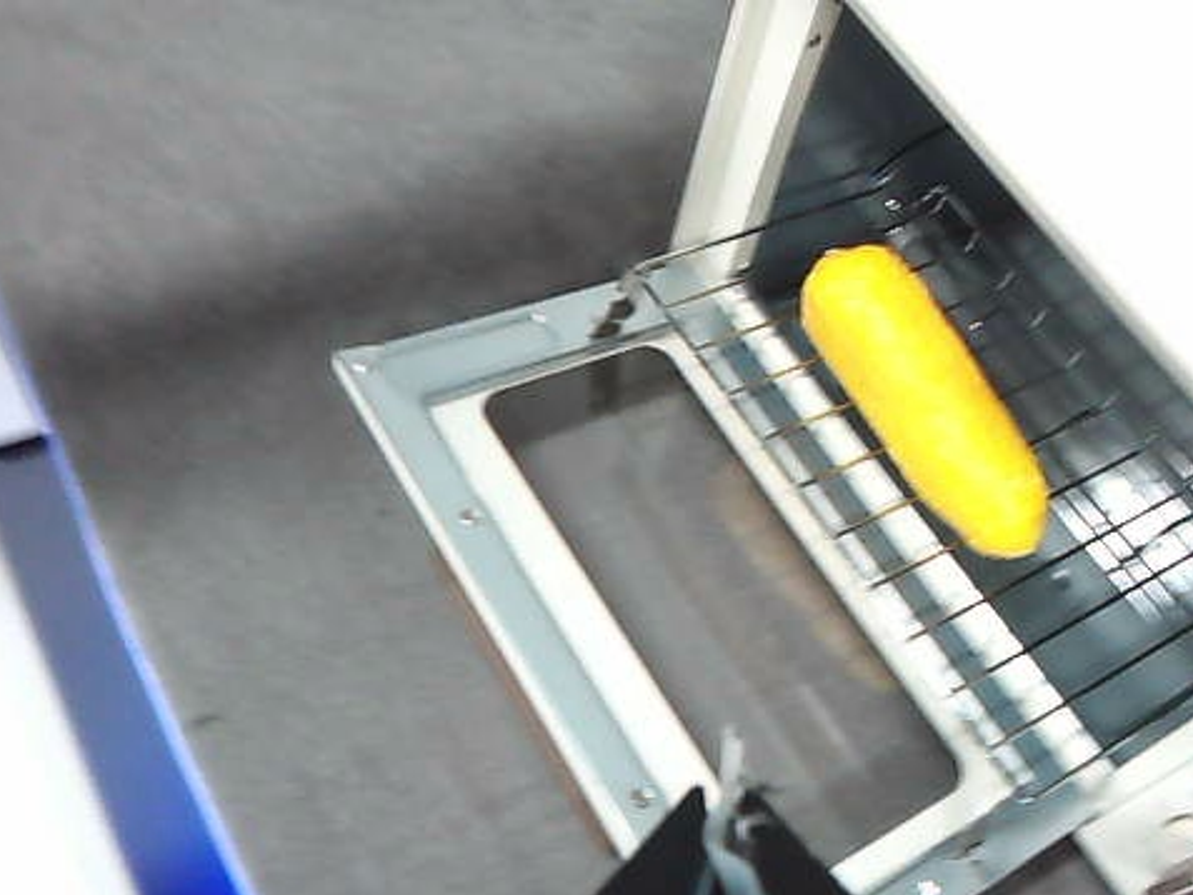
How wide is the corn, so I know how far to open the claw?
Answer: Roughly 0.043 meters.
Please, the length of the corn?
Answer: It's about 0.134 meters long.
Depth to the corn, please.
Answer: Looks like 0.412 meters.
